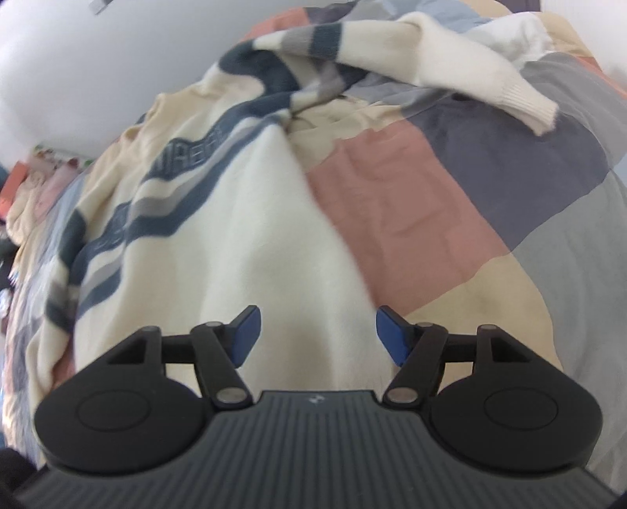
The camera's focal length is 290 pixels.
the spot at pixel x=120, y=170 depth (millimetres): 460
estimated depth of the spot at pixel x=238, y=10 (millimetres): 1189
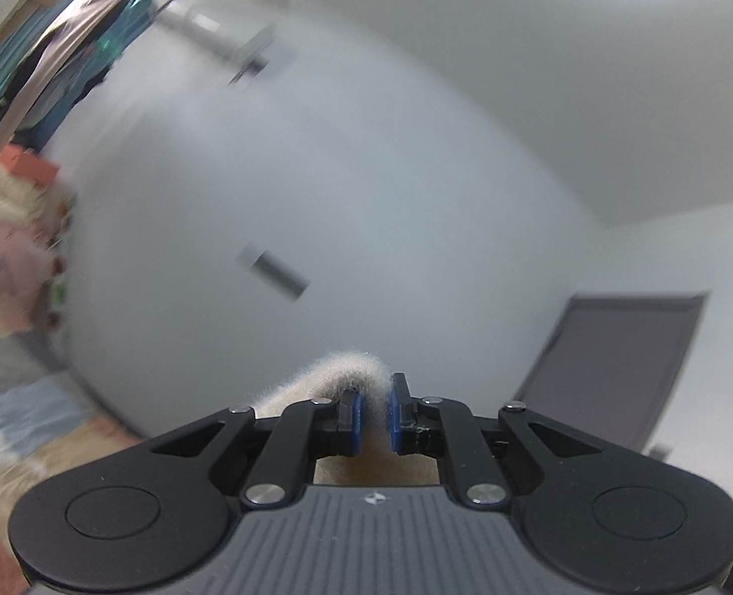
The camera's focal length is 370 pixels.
the spot at pixel x=73, y=164 depth (millimetres): 1560
estimated depth of the spot at pixel x=332, y=61 (millimetres): 1821
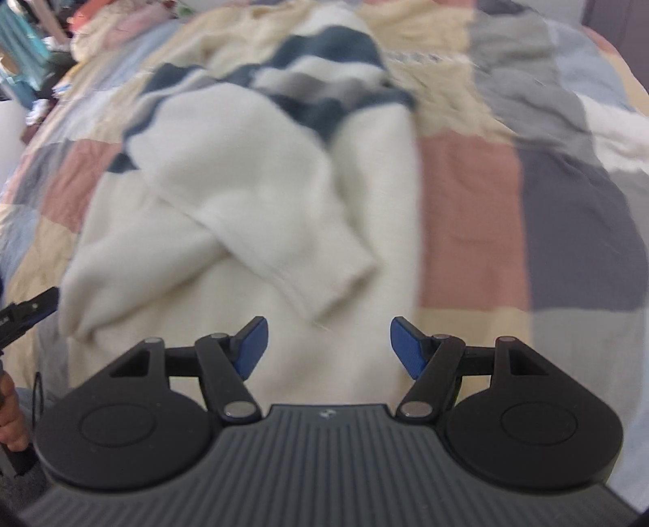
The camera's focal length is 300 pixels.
the spot at pixel x=433, y=139 depth (millimetres): 289
estimated depth of the spot at pixel x=271, y=61 (millimetres): 341
